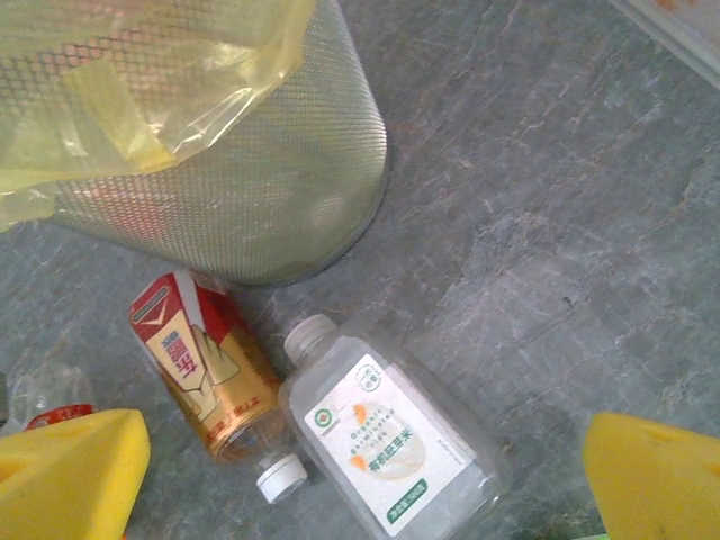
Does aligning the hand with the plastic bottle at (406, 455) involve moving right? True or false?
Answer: True
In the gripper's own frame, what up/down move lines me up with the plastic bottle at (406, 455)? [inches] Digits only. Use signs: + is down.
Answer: 5.4
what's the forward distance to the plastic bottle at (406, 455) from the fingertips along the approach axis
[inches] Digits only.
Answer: 4.4
